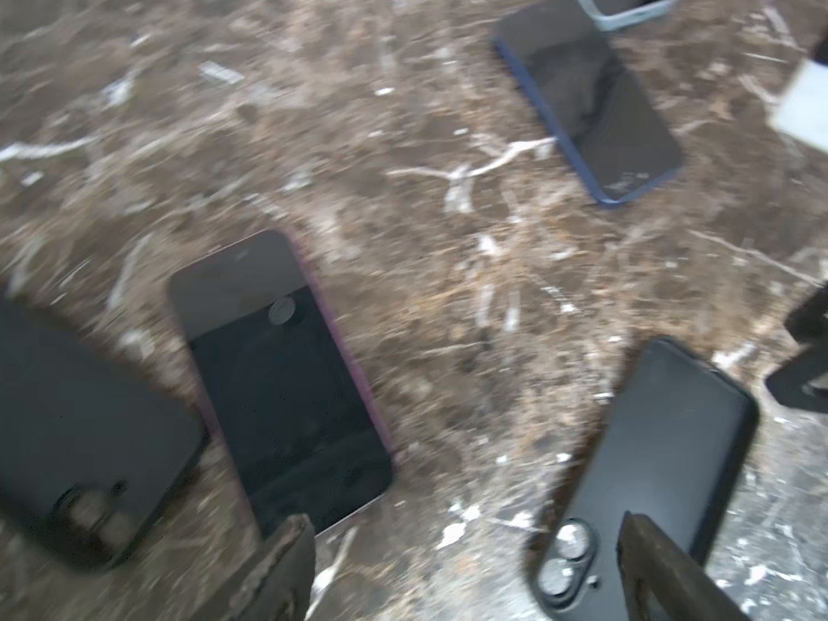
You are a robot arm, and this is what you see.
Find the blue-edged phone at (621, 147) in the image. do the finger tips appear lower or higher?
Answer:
In the image, the finger tips appear lower than the blue-edged phone at (621, 147).
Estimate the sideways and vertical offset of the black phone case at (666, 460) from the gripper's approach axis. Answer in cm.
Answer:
Go 11.0 centimeters right and 6.7 centimeters down.
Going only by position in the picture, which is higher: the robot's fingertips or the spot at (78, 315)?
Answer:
In the picture, the spot at (78, 315) appears higher than the robot's fingertips.
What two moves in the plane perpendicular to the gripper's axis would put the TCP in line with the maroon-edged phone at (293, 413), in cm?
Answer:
Go 8.5 centimeters left and 3.5 centimeters down.
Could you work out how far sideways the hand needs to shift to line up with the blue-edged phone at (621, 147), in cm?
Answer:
10.3 centimeters right, approximately.
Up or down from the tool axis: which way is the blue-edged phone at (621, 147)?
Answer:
Go up.
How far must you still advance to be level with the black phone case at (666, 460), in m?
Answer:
0.091 meters in the pointing direction.
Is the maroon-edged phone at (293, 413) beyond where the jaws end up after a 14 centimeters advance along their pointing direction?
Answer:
No
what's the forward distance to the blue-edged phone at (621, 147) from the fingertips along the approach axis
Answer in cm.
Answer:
Something like 20.4 centimeters.
